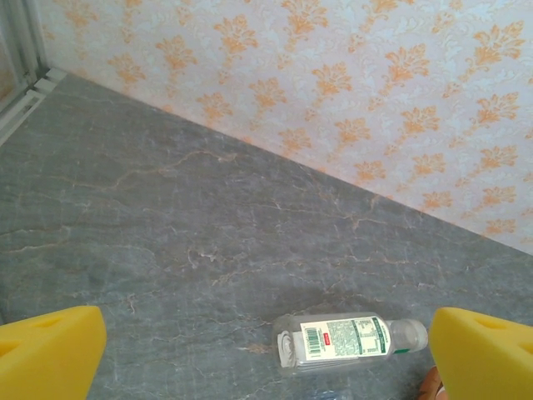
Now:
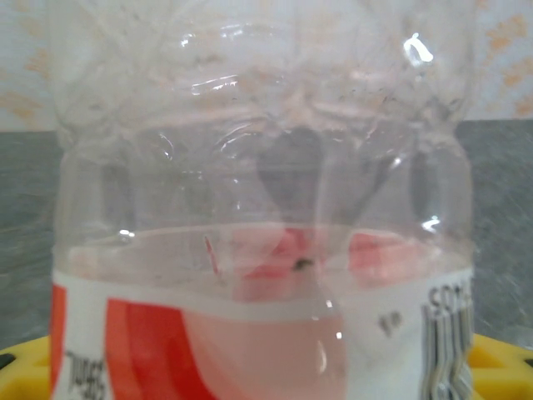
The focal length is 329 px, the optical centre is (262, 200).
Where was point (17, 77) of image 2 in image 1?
[144, 48]
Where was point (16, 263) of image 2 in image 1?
[81, 221]
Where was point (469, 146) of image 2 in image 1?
[496, 268]
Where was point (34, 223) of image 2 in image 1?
[107, 188]
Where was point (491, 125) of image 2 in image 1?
[519, 256]
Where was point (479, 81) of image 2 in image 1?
[528, 217]
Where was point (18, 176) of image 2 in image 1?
[104, 135]
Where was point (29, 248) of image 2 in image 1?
[96, 211]
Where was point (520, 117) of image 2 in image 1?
out of view
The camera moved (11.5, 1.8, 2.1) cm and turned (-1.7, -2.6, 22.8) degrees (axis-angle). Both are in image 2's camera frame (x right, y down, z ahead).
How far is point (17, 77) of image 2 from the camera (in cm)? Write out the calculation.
Same point in image 1: (144, 48)
Lens distortion: small
Without the rotation = (144, 48) rotated by (1.7, 2.6, -22.8) degrees = (108, 94)
Disparity in x = 108 − 17 = 91 px
Pixels from centre = 108 − 262 = -154 px
Depth = (focal length × move right − pixels from centre × move ahead) / disparity = (329 × 11.5 − (-154) × 2.1) / 91 = (3783.5 − (-323.4)) / 91 = 4106.9 / 91 = 45.1 cm
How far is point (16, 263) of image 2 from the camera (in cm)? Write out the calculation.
Same point in image 1: (81, 221)
Lens distortion: small
Without the rotation = (81, 221) rotated by (1.7, 2.6, -22.8) degrees = (120, 275)
Disparity in x = 120 − 16 = 104 px
Pixels from centre = 120 − 262 = -142 px
Depth = (focal length × move right − pixels from centre × move ahead) / disparity = (329 × 11.5 − (-142) × 2.1) / 104 = (3783.5 − (-298.2)) / 104 = 4081.7 / 104 = 39.2 cm
